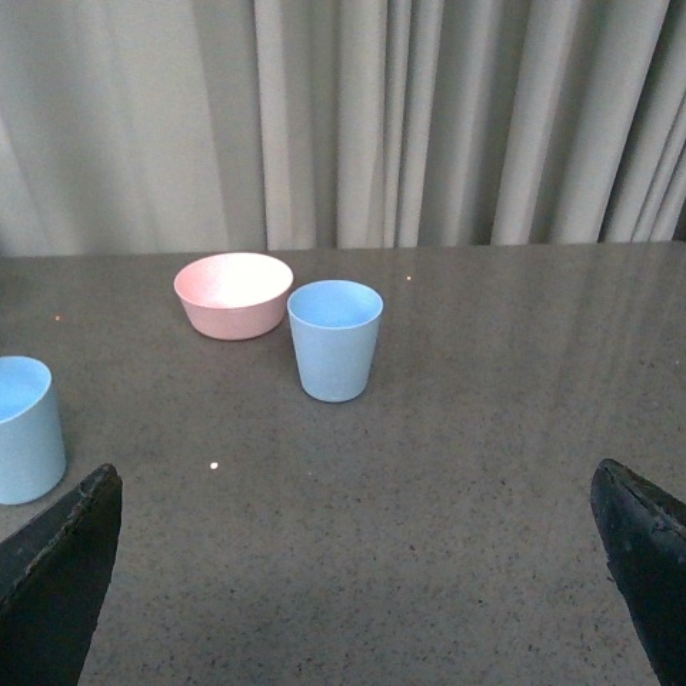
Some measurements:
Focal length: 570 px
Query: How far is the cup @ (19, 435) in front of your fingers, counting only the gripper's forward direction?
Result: Projected onto the approach axis, the distance from the fingertips to the cup @ (19, 435) comes to 208 mm.
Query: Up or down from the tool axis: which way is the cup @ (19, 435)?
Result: In the gripper's frame, the vertical direction toward the cup @ (19, 435) is down.
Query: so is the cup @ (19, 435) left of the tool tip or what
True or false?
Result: True.
